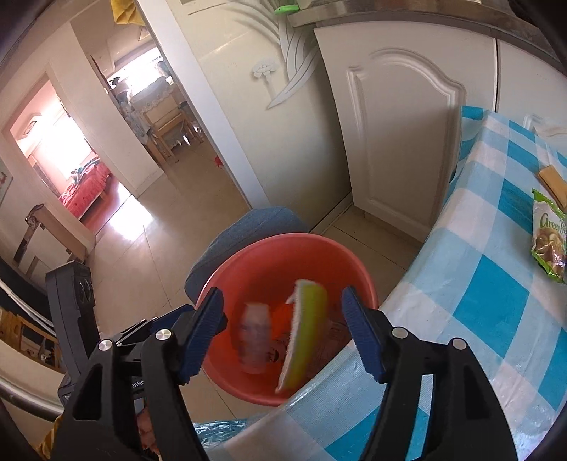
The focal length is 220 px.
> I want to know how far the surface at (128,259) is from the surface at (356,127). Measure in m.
1.643 m
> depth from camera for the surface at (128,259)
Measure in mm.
1314 mm
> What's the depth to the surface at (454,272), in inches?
4.5 in
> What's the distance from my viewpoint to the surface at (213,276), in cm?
28.1 cm
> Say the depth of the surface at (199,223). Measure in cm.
125.3 cm
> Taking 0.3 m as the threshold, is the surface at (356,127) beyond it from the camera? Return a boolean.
true
